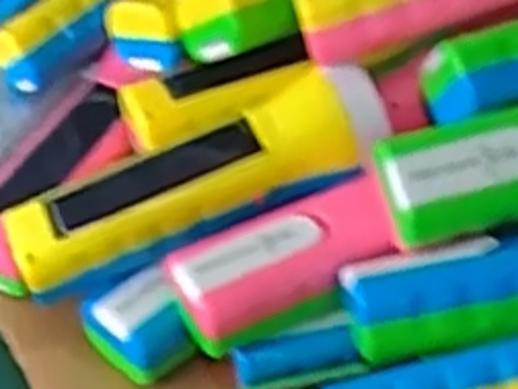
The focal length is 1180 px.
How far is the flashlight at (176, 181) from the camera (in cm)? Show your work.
Edge pixels: (16, 267), (379, 97)
Physical size ≈ 16.8 cm
Size in pixels = √((379 - 16)² + (267 - 97)²) = 401 px
Depth = focal length × physical size / size in pixels = 1180 × 16.8 / 401 = 49.4 cm
